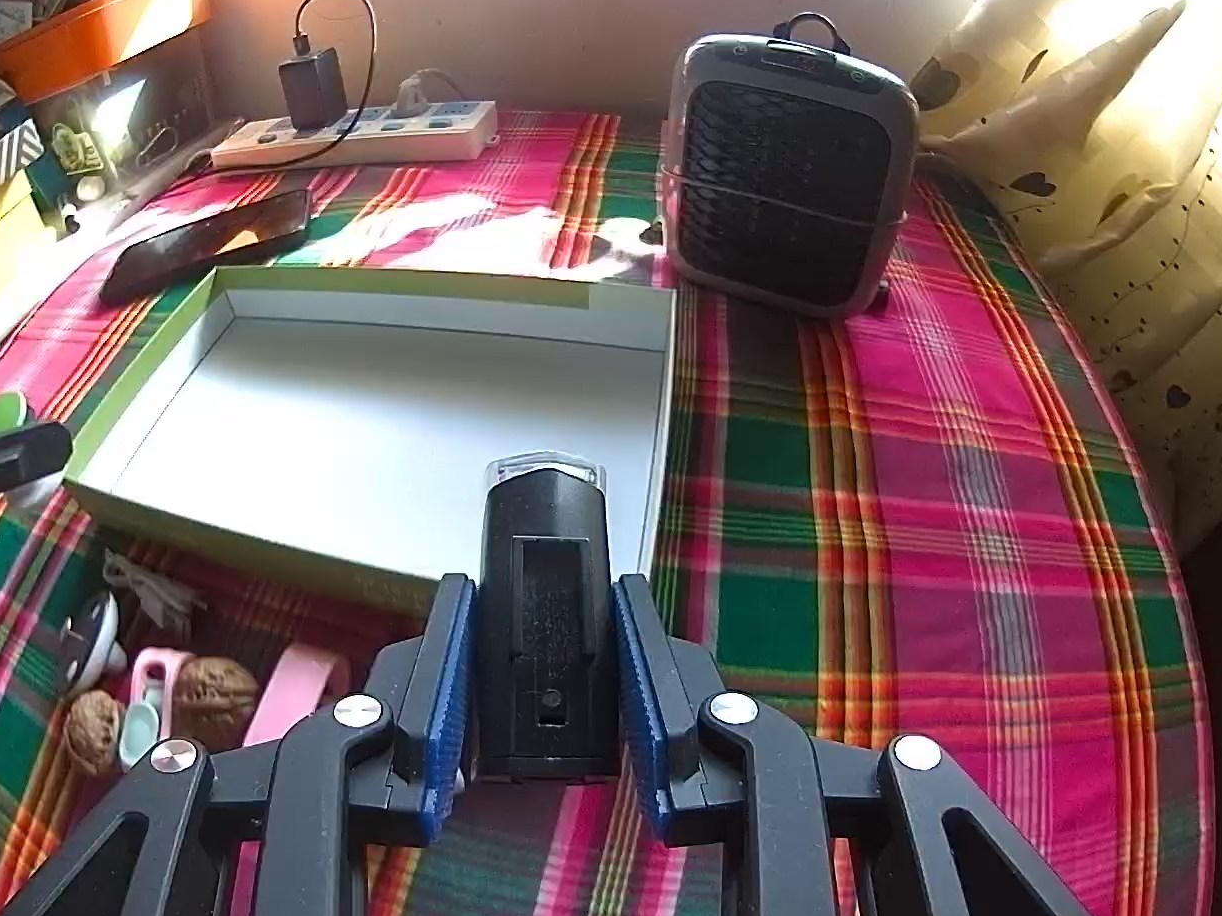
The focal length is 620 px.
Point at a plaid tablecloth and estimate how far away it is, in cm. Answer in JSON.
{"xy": [942, 518], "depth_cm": 21.1}
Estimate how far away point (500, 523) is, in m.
0.117
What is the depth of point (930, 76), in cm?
35.3
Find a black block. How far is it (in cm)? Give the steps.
Location: (547, 618)
Edge pixels: (478, 621), (610, 621)
Size in pixels = 610 - 478 = 132 px
Real size ≈ 2.3 cm
Distance from the camera = focal length · real size / size in pixels = 620 · 2.3 / 132 = 10.8 cm
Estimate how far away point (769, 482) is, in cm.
22.9
